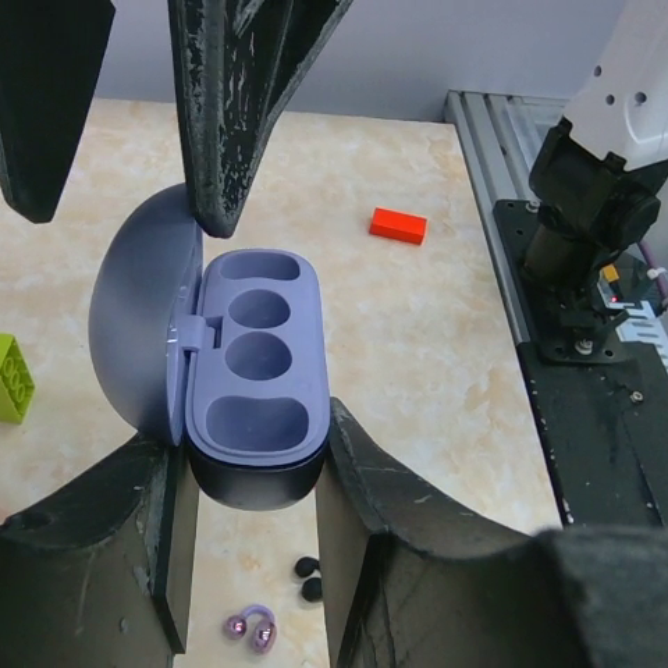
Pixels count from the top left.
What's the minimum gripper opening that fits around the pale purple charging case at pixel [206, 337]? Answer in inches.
1.9 inches
